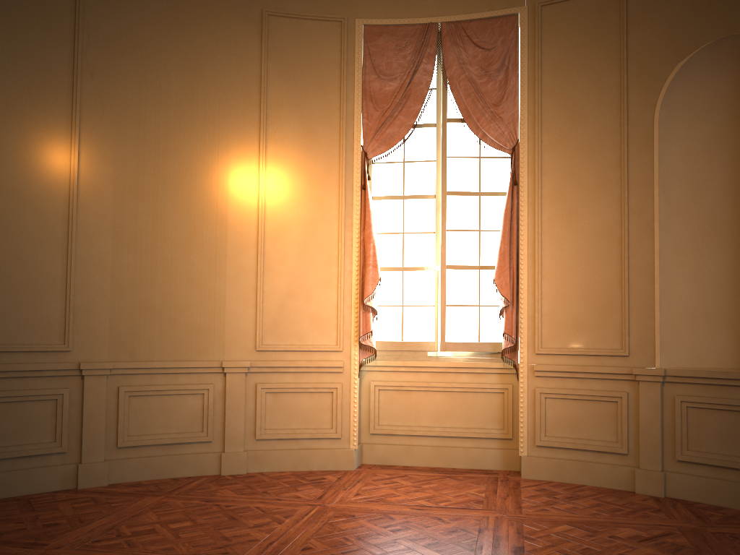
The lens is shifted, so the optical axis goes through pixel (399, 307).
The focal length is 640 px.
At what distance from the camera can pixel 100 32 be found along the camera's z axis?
4.75 metres

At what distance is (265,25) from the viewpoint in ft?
17.3

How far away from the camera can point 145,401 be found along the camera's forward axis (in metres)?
4.84

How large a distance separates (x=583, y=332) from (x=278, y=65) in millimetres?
3277

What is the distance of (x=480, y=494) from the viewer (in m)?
4.47

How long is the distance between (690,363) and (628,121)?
6.04 ft

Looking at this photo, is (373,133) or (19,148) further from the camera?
(373,133)

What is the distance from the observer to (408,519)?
12.6 feet

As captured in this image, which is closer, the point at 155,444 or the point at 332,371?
the point at 155,444

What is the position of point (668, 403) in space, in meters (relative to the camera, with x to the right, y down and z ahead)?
(1.88, 0.68, 4.50)

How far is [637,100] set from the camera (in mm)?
4714

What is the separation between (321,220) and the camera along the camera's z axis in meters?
5.32

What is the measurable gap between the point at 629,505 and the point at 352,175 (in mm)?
3269

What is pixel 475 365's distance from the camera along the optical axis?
534cm

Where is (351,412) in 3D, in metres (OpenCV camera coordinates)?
(-0.39, 0.86, 5.26)

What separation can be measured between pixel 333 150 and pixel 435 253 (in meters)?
1.21

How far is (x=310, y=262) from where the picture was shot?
17.4 ft

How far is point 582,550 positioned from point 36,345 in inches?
148

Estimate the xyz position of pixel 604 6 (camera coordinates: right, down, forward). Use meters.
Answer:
(1.56, -2.29, 4.89)

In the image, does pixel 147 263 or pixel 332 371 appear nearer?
pixel 147 263

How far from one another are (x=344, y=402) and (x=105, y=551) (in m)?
2.32
